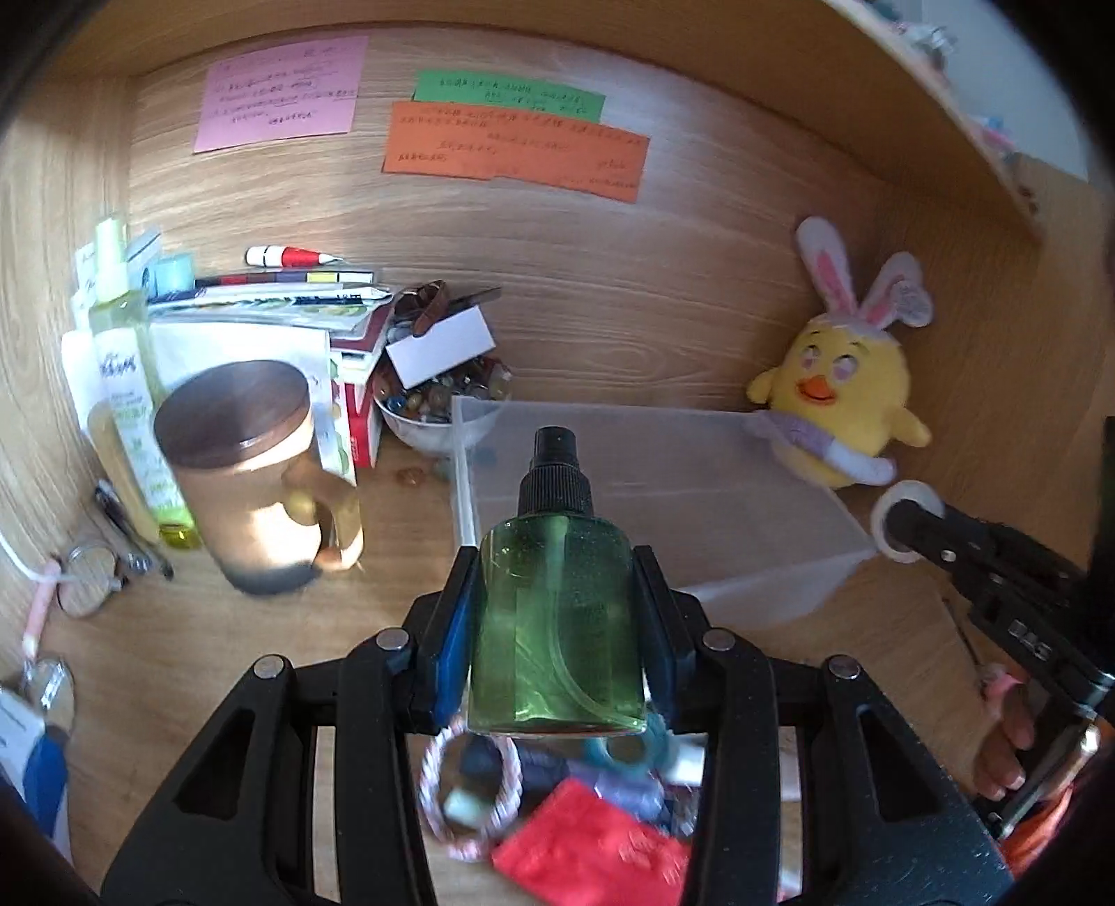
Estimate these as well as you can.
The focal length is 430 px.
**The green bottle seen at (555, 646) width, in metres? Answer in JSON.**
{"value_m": 0.035}

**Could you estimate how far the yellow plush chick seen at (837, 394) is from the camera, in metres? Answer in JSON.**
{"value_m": 0.336}

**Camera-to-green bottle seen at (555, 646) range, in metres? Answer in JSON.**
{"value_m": 0.081}

